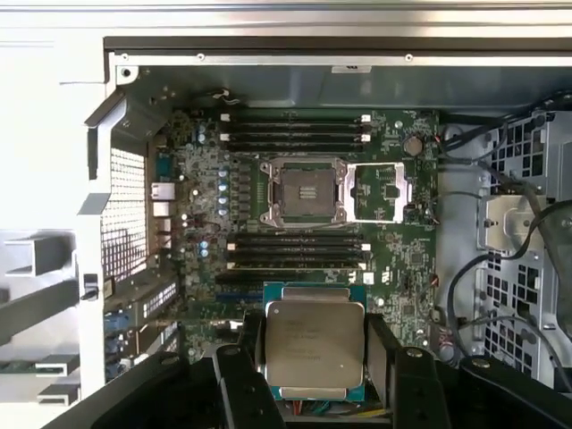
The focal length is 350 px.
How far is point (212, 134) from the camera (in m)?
0.382
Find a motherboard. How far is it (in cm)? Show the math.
Position in the image: (318, 196)
Opposite edges: (173, 234), (435, 230)
Apparent span = sqrt((435 - 173)^2 + (234 - 230)^2) = 262 px
Actual span ≈ 28.8 cm
Depth = focal length * actual span / apparent span = 350 * 28.8 / 262 = 38.5 cm
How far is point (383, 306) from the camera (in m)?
0.395
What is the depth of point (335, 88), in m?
0.321
